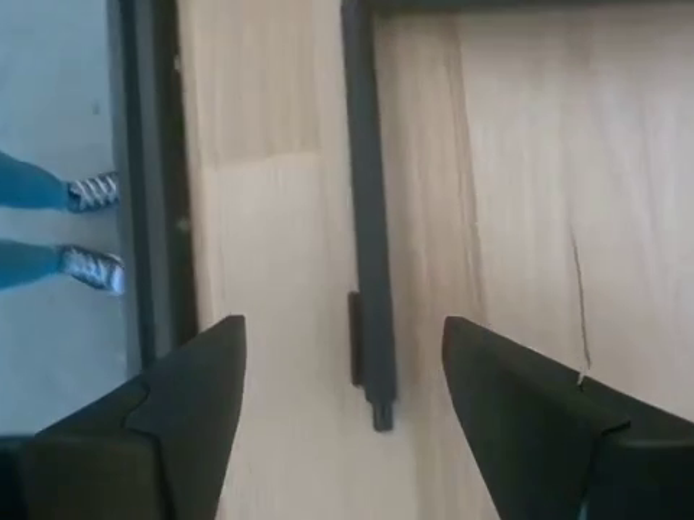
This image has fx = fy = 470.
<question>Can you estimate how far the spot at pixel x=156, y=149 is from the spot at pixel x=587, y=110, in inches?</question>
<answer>About 5.4 inches</answer>
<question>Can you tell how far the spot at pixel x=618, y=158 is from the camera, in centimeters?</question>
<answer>About 13.7 centimeters</answer>
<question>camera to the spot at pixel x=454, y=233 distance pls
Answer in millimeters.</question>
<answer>About 145 millimeters</answer>
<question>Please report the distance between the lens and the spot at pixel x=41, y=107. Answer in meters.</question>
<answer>About 0.904 meters</answer>
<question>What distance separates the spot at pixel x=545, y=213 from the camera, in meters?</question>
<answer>About 0.140 meters</answer>
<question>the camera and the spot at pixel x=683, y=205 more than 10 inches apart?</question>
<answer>No</answer>
